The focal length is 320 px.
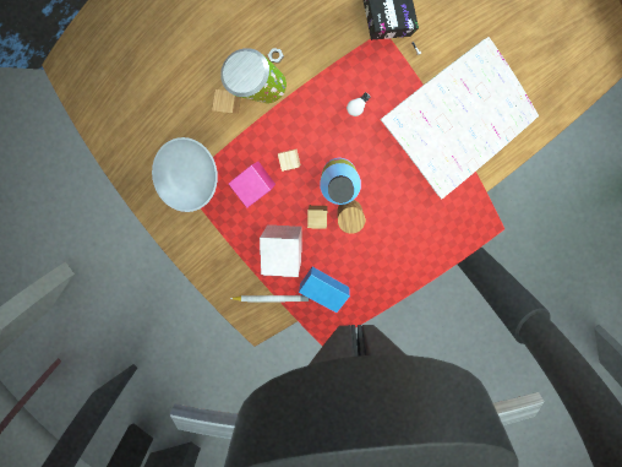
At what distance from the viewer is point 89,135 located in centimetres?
45.4

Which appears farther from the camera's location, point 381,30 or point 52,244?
point 52,244

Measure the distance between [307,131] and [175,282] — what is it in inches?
48.14

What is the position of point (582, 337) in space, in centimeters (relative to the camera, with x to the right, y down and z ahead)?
(170.7, 70.6, 141.5)

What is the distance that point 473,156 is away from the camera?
1.365ft

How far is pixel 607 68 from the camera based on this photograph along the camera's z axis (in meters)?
0.340

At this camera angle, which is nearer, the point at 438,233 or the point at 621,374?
the point at 438,233

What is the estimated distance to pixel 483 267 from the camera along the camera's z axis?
707 mm

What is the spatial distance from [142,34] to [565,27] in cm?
71.6

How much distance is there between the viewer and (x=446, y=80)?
382 millimetres

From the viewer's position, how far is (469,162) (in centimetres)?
42.0

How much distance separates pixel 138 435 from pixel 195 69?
261.6 cm

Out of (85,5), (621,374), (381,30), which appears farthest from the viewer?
(621,374)

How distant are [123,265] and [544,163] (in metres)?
2.046

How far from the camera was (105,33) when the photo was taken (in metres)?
0.390

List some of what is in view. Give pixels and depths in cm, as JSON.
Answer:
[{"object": "bottle", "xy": [339, 182], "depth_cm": 34.9}, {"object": "bulb", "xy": [358, 104], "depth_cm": 39.6}, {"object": "cylinder", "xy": [350, 217], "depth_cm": 42.7}, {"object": "can", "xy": [252, 76], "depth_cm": 29.1}, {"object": "block", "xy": [317, 217], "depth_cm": 44.9}, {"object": "cube", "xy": [252, 184], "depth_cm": 42.3}]

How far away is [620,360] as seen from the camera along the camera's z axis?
1.136m

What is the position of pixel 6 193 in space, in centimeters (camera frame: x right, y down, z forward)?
(-192.8, -20.8, 133.0)
